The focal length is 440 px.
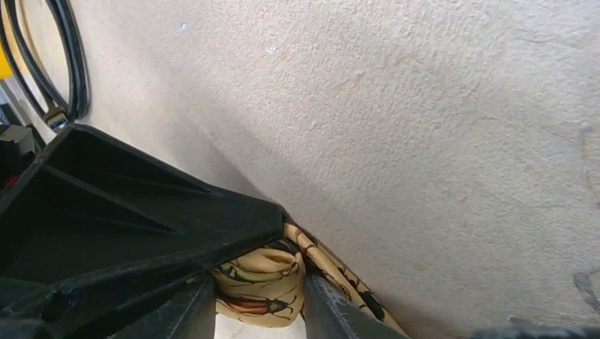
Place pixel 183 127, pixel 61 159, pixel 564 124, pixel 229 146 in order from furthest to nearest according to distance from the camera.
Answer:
pixel 183 127 > pixel 229 146 > pixel 61 159 > pixel 564 124

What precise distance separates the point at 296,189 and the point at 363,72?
0.052 metres

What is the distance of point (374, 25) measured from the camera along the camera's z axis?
108 millimetres

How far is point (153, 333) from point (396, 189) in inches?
2.83

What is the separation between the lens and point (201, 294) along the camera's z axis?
0.370ft

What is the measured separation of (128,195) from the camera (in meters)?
0.144

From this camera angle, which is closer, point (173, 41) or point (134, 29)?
point (173, 41)

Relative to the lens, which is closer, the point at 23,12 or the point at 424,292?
the point at 424,292

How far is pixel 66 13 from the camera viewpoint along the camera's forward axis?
24.7 centimetres

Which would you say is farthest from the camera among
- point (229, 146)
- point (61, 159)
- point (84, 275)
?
point (229, 146)

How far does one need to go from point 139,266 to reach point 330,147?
65 mm

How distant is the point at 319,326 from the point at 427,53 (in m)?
0.065

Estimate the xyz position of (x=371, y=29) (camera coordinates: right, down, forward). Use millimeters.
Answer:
(17, -35, 109)

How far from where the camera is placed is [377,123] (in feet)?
0.386

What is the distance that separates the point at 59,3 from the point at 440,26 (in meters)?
0.238

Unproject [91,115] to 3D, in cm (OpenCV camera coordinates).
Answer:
(-14.2, -3.7, 28.6)

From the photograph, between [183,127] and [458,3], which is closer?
[458,3]

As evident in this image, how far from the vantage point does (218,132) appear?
0.177 m

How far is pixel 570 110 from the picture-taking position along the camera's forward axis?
0.278 ft

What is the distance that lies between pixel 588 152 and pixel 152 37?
0.170 metres

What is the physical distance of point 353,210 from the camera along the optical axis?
0.136 m

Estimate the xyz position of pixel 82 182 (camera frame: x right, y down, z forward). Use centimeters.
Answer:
(-6.7, 0.4, 12.9)

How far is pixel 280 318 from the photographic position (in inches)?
6.00
